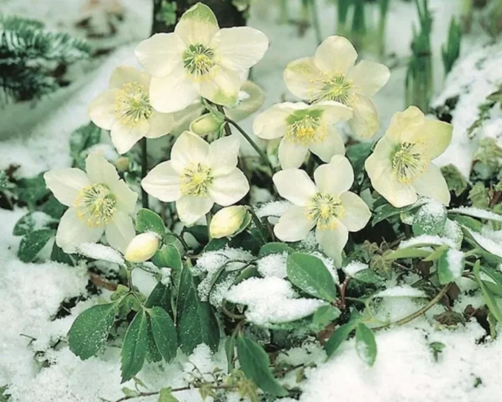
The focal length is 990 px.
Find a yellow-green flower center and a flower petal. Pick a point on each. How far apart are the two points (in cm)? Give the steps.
Yellow-green flower center: pixel (133, 105), depth ≈ 57.2 cm
Flower petal: pixel (240, 47), depth ≈ 54.9 cm
Offset in the image plane ≈ 6.9 cm
Depth offset = 57.2 - 54.9 = 2.3 cm
Straight-line distance = √(offset in the image plane² + depth offset²) = √(6.9² + 2.3²) = 7.3 cm
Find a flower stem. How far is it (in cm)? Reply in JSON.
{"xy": [144, 171], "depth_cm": 63.1}
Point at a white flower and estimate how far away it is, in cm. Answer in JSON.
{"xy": [199, 61], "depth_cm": 55.0}
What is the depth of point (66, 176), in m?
0.577
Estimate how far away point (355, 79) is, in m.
0.568
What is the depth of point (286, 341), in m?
0.549
